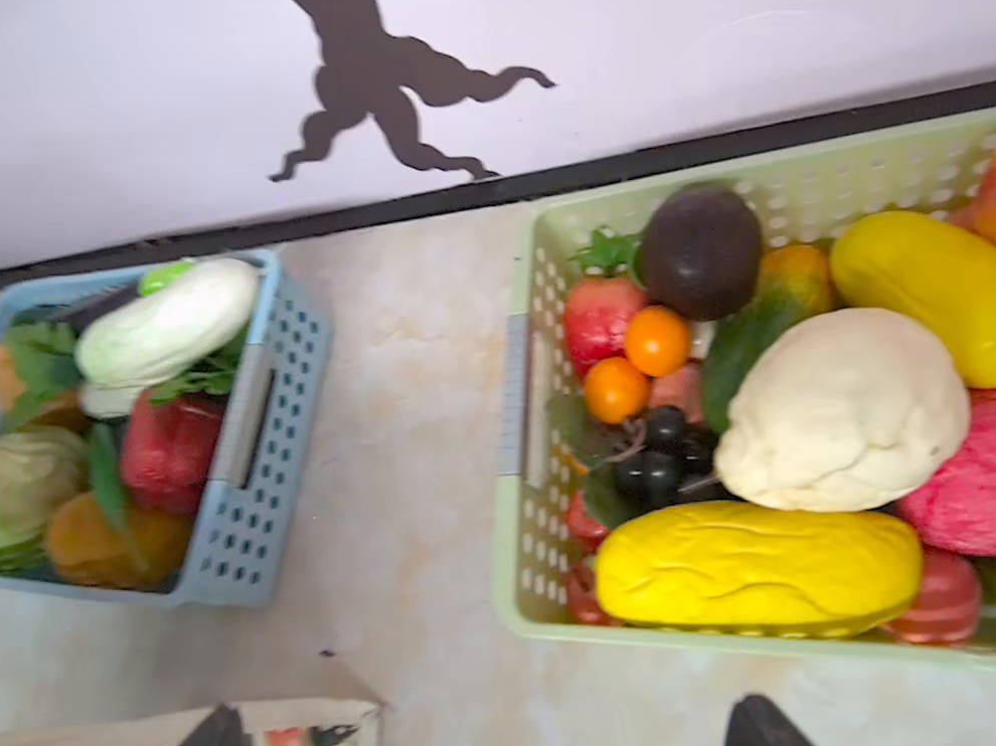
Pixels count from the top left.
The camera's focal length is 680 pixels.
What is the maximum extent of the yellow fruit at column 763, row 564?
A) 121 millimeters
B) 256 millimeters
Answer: A) 121 millimeters
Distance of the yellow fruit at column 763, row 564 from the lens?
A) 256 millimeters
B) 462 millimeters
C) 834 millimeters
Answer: A) 256 millimeters
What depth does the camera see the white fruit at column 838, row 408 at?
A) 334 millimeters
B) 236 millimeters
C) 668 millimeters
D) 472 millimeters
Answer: B) 236 millimeters
